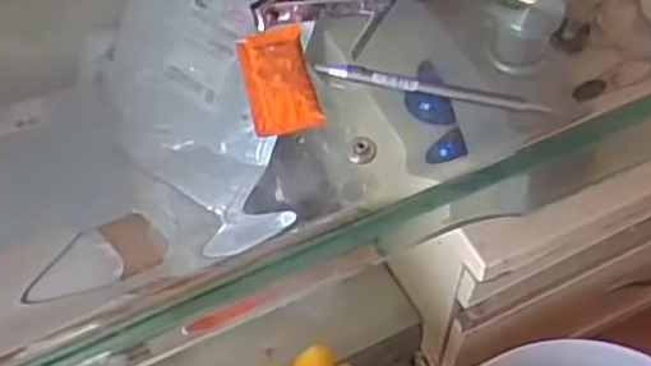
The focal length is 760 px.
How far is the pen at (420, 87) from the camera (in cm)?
42.6
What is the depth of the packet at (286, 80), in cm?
43.3
